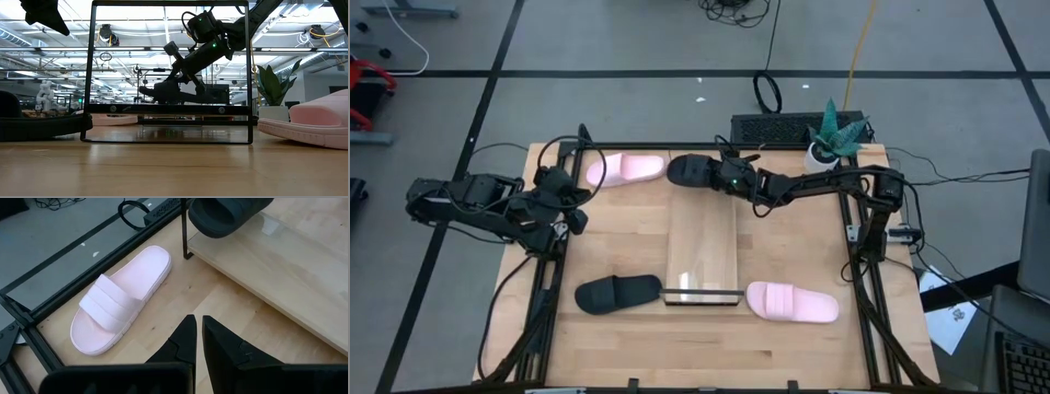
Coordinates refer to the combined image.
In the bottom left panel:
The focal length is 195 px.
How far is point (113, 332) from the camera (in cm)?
33.1
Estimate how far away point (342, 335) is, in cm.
30.2
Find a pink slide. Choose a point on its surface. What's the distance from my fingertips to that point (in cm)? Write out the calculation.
Where the fingertips would meet: pixel (198, 321), depth ~ 11.0 cm
Pink slide: pixel (120, 300), depth ~ 32.8 cm
Forward = object depth - fingertip depth = 32.8 - 11.0 = 21.8 cm
Right of the fingertips ~ -11.2 cm
Down from the fingertips ~ 0.2 cm
Total distance = sqrt(forward**2 + right**2 + down**2) = sqrt(21.8**2 + (-11.2)**2 + 0.2**2) = 24.5 cm
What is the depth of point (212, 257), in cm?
38.7
